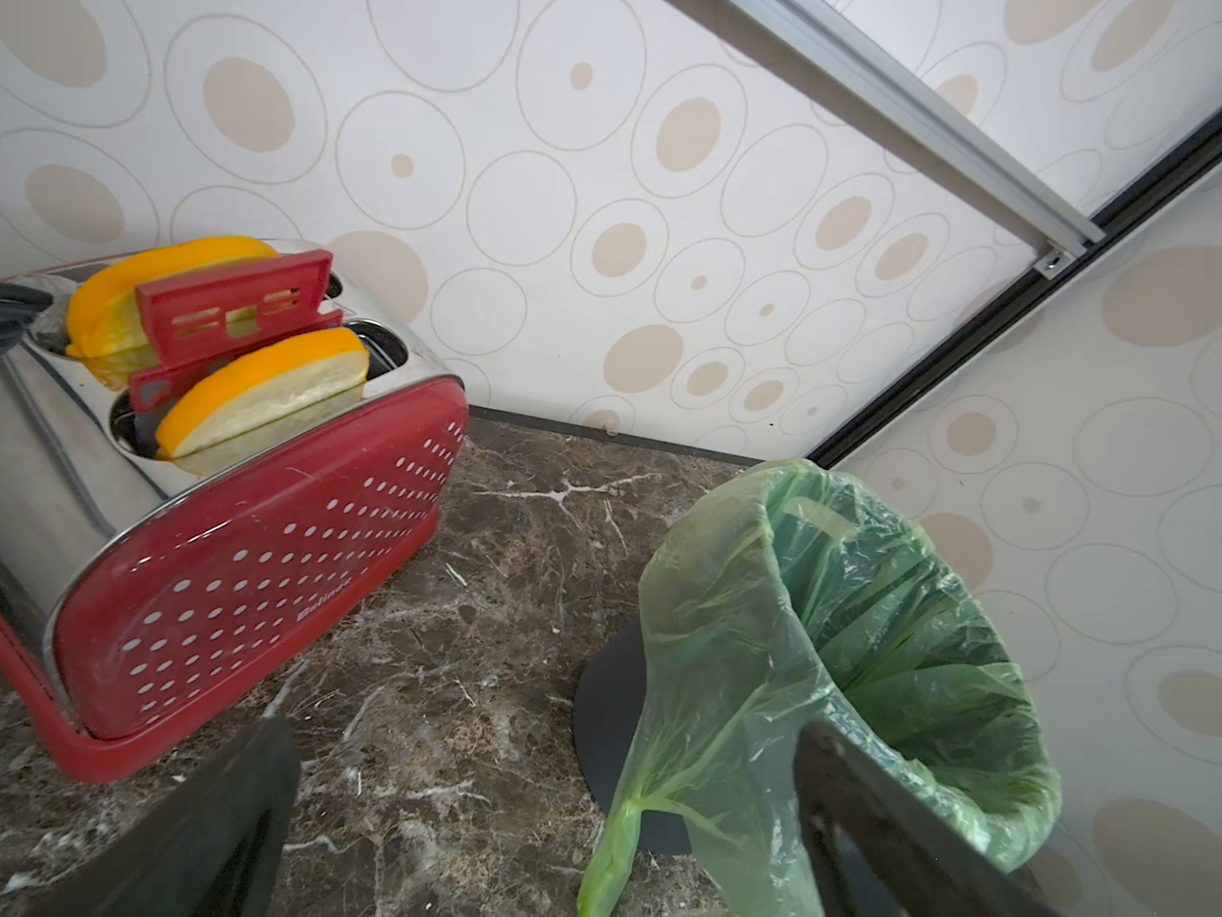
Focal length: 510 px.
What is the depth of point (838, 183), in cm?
51.9
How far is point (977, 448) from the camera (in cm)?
70.9
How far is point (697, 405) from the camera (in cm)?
74.2
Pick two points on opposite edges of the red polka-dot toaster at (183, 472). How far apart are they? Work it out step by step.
Actual span ≈ 24.2 cm
Edge pixels: (33, 274), (311, 642)
Apparent span = √((311 − 33)² + (642 − 274)²) = 461 px
